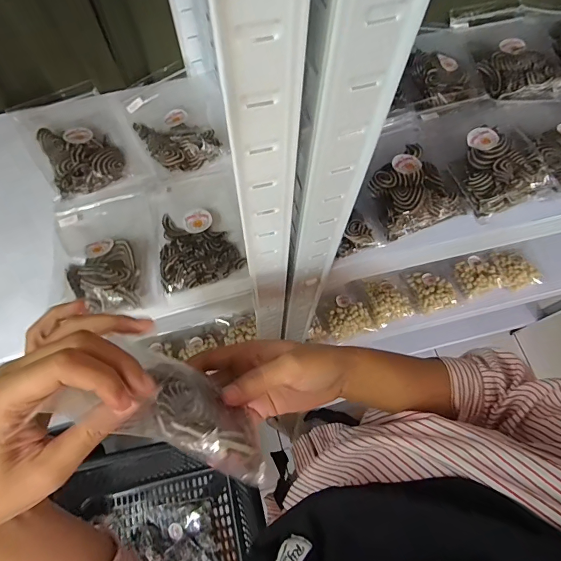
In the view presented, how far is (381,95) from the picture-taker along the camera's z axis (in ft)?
0.596

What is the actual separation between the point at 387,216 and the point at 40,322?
308 millimetres

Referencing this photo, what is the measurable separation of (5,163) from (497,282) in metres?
0.844

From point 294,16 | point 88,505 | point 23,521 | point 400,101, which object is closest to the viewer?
point 294,16

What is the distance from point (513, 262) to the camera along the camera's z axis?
33.12 inches

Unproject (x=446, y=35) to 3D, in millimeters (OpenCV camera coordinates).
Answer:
(215, -318, 497)

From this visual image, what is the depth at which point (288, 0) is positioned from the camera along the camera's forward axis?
132 millimetres

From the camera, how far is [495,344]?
140.6 centimetres

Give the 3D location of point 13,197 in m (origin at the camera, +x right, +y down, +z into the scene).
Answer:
(-0.287, -0.089, 0.411)

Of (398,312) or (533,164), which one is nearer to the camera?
(533,164)

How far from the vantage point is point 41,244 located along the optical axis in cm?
39.4

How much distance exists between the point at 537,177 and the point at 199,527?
2.638ft

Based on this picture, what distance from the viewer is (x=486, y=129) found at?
0.398m

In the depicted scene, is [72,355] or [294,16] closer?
[294,16]

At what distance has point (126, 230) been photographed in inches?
15.88

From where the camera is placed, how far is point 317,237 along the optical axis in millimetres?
307

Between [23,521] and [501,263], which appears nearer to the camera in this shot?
[23,521]

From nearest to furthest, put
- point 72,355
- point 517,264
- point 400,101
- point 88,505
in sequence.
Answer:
point 72,355, point 400,101, point 88,505, point 517,264

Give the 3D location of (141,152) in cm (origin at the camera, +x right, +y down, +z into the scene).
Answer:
(-15.5, -14.2, 42.7)

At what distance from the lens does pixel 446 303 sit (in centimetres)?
77.6

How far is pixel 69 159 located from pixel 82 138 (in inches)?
1.29

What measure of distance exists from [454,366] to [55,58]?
20.36 inches
